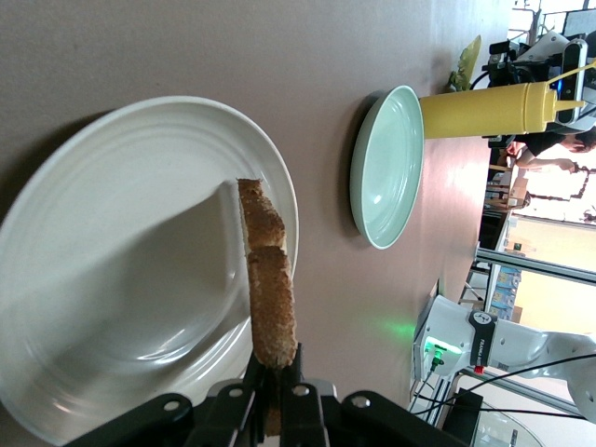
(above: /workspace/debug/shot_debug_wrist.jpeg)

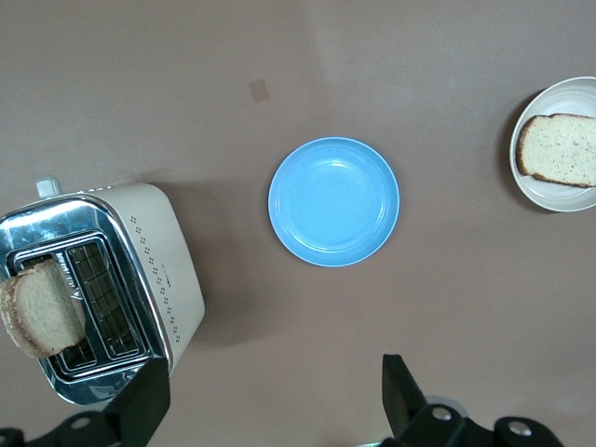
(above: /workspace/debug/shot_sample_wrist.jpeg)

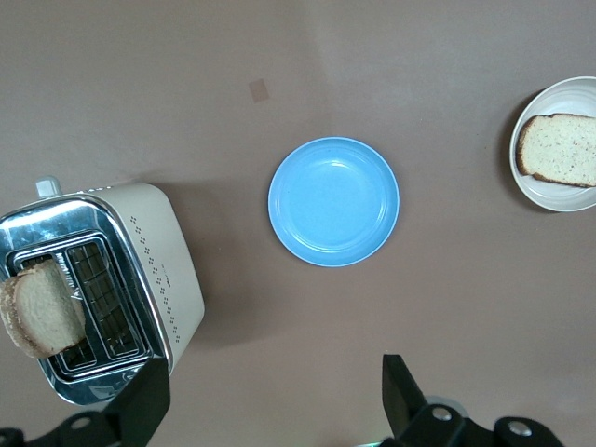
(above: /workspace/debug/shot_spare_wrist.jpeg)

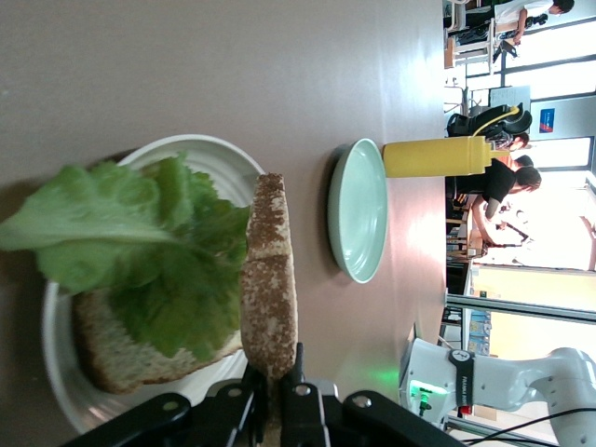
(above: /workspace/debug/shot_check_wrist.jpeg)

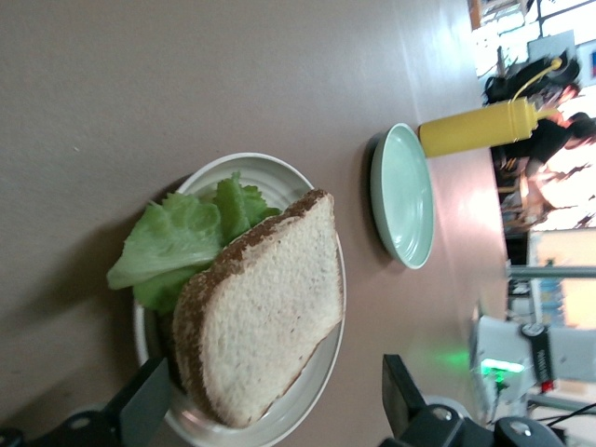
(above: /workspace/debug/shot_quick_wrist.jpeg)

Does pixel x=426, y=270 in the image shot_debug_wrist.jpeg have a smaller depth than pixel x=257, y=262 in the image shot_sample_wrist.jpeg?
no

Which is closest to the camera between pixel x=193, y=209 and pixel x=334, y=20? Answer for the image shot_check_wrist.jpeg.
pixel x=193, y=209

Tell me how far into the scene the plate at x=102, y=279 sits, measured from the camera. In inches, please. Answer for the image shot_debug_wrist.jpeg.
7.0

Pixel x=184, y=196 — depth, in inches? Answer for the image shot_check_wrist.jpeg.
7.7

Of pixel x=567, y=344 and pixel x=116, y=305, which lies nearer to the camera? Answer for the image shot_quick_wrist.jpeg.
pixel x=116, y=305

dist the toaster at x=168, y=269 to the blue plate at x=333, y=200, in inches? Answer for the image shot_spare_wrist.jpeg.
10.3

